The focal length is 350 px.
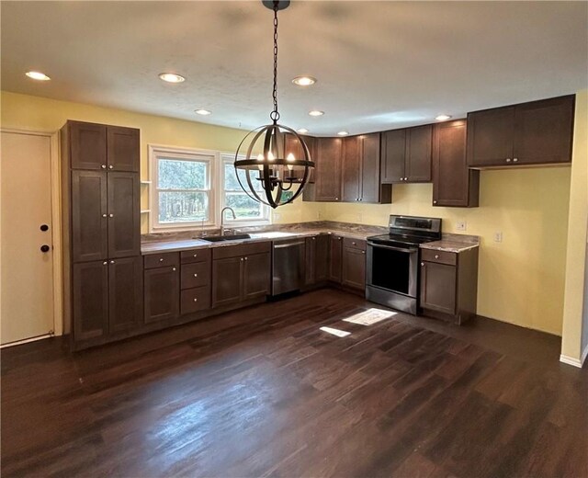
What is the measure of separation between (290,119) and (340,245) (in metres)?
2.18

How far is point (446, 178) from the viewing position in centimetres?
448

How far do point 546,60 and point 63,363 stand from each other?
456 centimetres

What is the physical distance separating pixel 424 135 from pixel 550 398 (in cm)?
327

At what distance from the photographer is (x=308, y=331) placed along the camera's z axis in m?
4.02

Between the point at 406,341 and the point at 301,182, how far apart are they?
249cm

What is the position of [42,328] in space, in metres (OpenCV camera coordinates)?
(-2.69, 0.96, 3.78)

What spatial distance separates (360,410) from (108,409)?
181 cm

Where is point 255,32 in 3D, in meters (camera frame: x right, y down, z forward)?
(-0.23, -1.22, 2.09)

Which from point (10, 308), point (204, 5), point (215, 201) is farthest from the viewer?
point (215, 201)

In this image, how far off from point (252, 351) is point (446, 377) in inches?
70.1

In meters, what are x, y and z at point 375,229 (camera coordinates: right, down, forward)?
(1.34, -0.16, 5.80)

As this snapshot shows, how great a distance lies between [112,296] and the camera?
11.9ft

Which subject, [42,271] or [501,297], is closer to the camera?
[42,271]

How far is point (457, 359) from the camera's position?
11.1 feet

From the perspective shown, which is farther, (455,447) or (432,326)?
(432,326)

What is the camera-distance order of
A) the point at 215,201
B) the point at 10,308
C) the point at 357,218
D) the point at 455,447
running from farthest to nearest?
the point at 357,218
the point at 215,201
the point at 10,308
the point at 455,447

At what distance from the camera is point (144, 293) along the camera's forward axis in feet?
12.7

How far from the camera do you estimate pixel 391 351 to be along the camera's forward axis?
3.53 meters

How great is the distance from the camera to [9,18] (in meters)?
1.96

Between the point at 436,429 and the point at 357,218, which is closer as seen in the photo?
the point at 436,429

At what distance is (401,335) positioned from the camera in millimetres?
3928

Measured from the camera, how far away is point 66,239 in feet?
11.5
